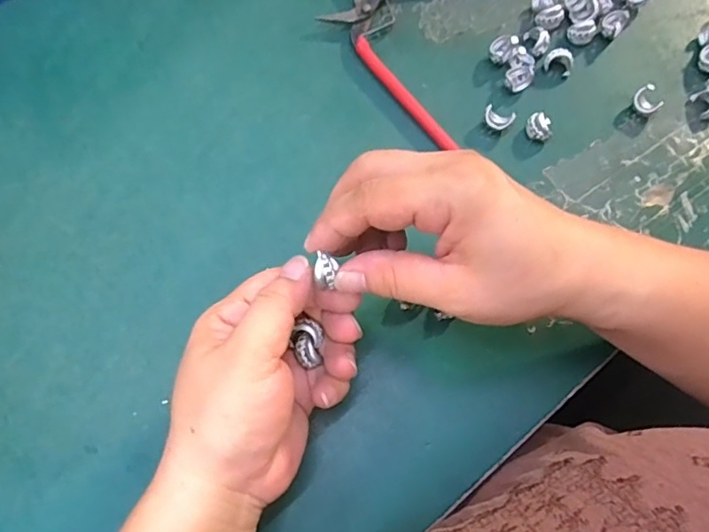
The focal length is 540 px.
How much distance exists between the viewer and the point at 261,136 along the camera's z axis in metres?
0.346

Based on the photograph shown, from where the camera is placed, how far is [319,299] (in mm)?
255

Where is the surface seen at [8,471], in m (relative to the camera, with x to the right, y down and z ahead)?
(-0.181, 0.108, 0.283)

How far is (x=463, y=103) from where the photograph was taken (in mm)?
351

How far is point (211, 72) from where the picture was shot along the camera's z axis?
36.0 centimetres

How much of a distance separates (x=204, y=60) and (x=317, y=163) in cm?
10.3

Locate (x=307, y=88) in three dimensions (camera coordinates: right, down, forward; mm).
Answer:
(-29, -113, 357)

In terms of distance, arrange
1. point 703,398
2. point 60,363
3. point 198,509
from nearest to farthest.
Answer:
point 198,509, point 703,398, point 60,363

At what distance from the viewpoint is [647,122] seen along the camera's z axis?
1.125 feet

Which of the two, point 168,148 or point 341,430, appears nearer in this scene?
point 341,430

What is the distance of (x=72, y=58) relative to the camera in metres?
0.368

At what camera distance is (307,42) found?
1.199 ft

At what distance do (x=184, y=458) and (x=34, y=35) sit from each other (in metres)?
0.313

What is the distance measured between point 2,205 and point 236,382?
0.220 m

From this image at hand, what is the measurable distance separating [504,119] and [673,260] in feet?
0.473

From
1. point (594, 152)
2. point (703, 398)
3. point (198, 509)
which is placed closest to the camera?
point (198, 509)

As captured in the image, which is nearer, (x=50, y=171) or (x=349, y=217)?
(x=349, y=217)

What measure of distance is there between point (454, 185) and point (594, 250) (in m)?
0.065

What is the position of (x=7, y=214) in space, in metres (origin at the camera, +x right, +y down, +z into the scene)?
(-0.207, -0.030, 0.333)

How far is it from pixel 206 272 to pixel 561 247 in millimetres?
198

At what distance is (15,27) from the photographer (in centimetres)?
37.6

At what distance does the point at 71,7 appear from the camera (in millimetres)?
380

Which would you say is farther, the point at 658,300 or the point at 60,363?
the point at 60,363
